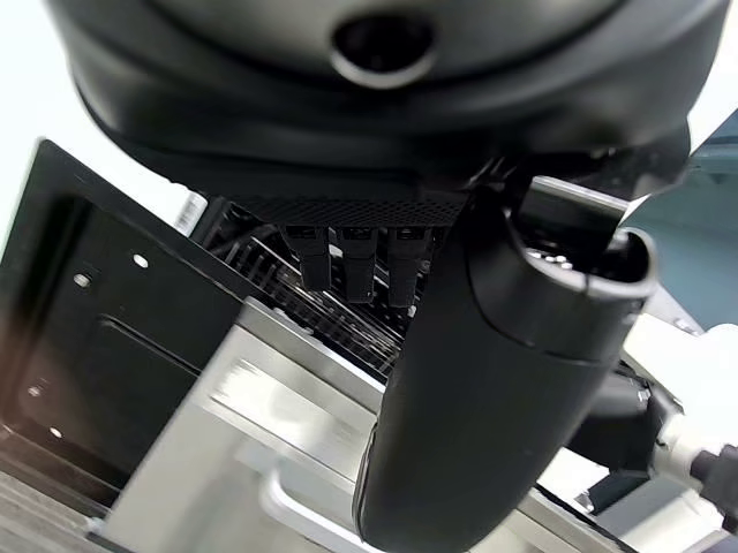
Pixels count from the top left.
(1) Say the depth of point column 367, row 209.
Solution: about 8.1cm
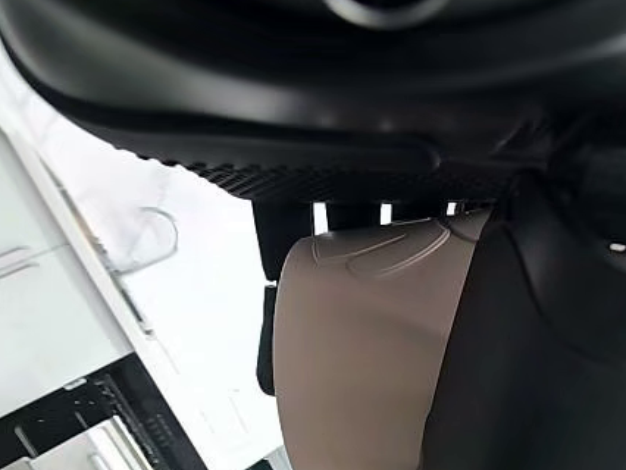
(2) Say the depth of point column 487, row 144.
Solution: about 5.9cm
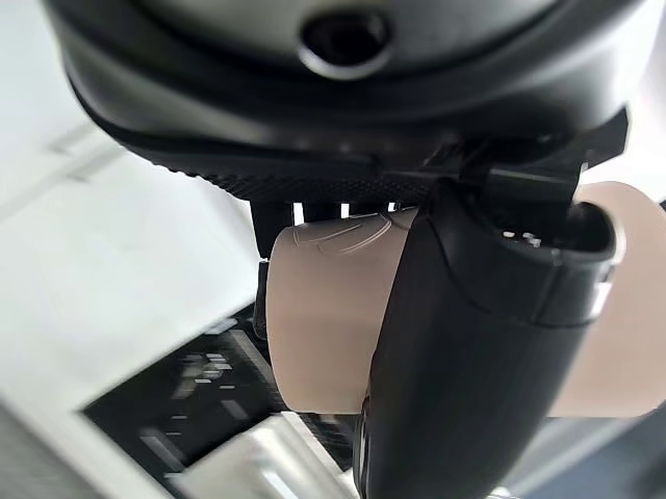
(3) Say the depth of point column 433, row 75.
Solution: about 4.5cm
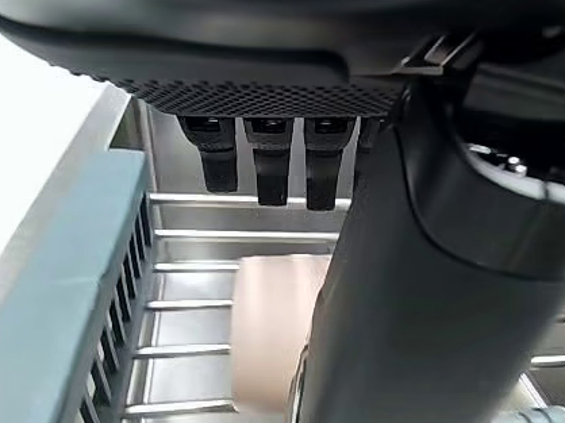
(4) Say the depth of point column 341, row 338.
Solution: about 9.1cm
